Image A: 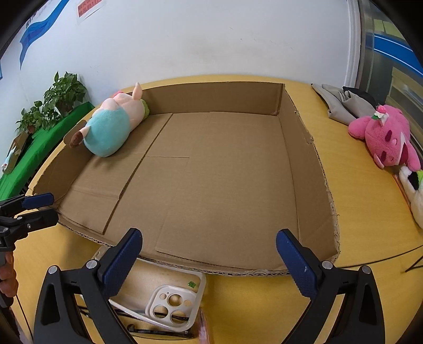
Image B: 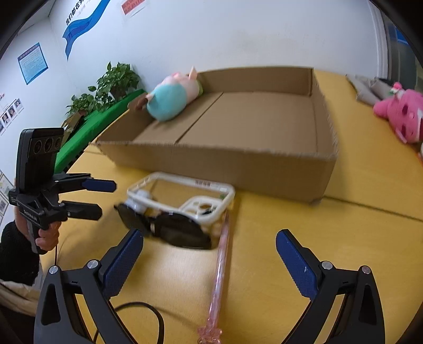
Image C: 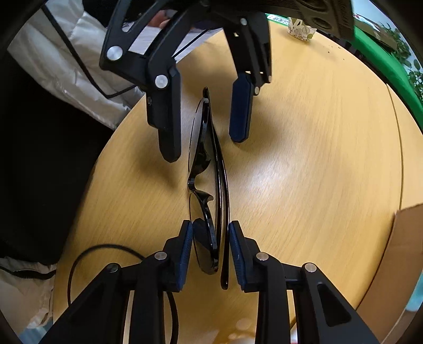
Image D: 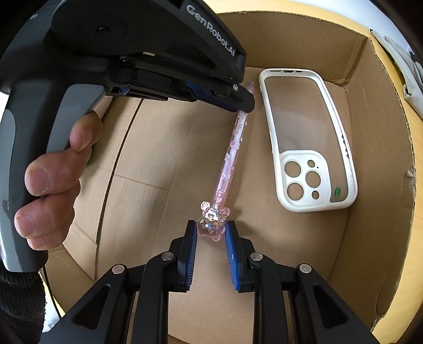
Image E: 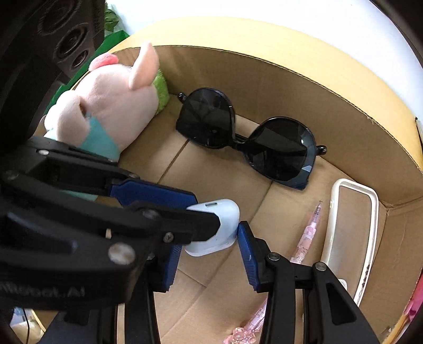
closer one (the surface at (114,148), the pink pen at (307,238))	The pink pen at (307,238)
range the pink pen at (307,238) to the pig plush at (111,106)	19.8 cm
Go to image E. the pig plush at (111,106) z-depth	11.0 cm
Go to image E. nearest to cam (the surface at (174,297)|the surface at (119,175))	The surface at (119,175)
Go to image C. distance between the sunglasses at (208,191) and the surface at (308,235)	10.7 cm
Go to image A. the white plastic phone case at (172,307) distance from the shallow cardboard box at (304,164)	22.4 cm
